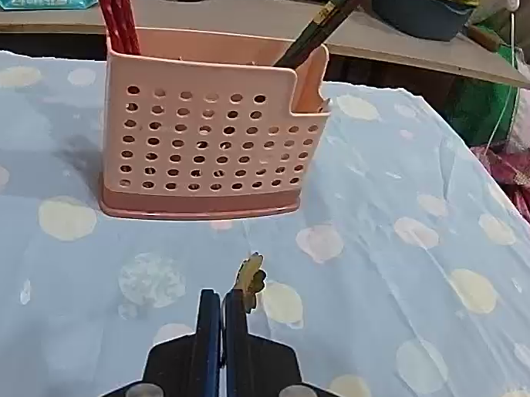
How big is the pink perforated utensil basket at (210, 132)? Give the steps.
True span ≈ 15.9 cm
Edge pixels: (210, 219), (220, 34)
Span in the image = √((220 - 210)² + (219 - 34)²) = 185 px
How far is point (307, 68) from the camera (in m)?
0.418
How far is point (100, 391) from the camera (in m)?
0.275
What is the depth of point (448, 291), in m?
0.387
